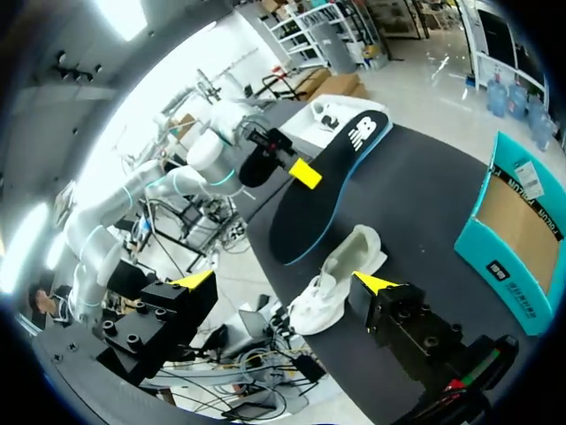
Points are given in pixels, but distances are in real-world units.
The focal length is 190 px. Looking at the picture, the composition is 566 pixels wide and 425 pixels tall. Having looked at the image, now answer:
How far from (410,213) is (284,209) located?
347mm

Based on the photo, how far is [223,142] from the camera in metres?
0.407

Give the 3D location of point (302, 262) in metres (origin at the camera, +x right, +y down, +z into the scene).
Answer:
(0.049, 0.150, 0.508)

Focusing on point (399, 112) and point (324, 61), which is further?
point (324, 61)

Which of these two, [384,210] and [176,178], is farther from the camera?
[176,178]

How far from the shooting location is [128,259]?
12.493 ft

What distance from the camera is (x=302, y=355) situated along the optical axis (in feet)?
2.807

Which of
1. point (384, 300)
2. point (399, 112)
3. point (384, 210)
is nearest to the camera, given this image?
point (384, 300)

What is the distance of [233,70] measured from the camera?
3422 mm

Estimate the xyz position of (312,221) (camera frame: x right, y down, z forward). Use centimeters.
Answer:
(3.5, 1.6, 23.5)

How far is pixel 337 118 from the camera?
632 millimetres

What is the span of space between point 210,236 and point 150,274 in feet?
3.241

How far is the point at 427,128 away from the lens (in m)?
1.298

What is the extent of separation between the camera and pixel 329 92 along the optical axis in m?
1.758

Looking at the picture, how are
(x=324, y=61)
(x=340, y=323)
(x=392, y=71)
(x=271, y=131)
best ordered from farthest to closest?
1. (x=324, y=61)
2. (x=392, y=71)
3. (x=340, y=323)
4. (x=271, y=131)

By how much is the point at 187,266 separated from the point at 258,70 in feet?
14.739

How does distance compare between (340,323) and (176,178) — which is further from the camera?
(176,178)

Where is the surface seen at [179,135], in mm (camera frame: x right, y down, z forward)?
(-2364, -1632, 3500)

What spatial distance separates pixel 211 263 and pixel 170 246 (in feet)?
4.680

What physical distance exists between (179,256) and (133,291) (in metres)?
0.958

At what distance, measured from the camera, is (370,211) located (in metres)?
0.472

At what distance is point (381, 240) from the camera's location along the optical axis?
41.5 centimetres

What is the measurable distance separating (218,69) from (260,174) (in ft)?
15.171
